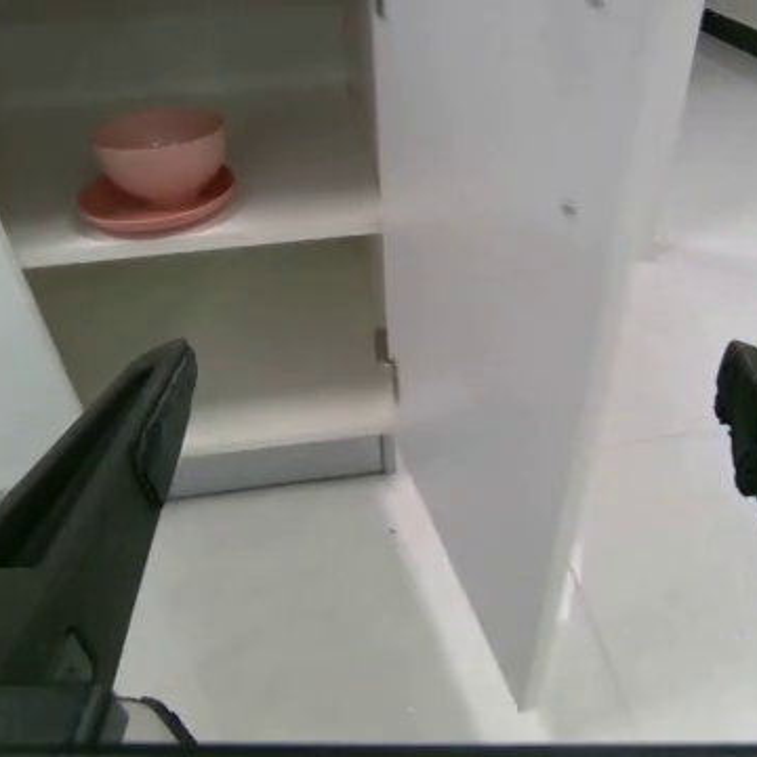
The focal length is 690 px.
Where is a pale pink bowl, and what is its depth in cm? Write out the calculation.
Position in the image: (167, 171)
Edge pixels: (97, 156), (223, 156)
Size in the image = 223 - 97 = 126 px
Actual size ≈ 12.3 cm
Distance = focal length * actual size / size in the image = 690 * 12.3 / 126 = 67.4 cm
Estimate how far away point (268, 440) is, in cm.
86.4
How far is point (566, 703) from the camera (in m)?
0.731
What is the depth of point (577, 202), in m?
0.346
